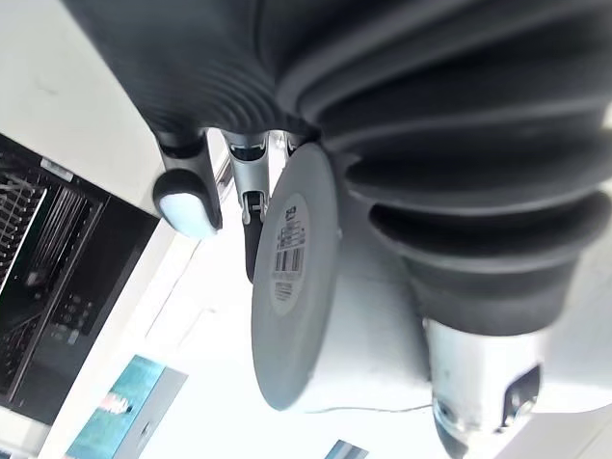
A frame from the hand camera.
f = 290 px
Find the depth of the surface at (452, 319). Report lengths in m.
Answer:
0.064 m
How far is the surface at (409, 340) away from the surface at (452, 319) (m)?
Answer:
0.016 m
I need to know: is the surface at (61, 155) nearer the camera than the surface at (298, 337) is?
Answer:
no
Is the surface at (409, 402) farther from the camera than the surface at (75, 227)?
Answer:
no
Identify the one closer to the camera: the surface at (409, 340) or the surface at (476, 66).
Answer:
the surface at (476, 66)
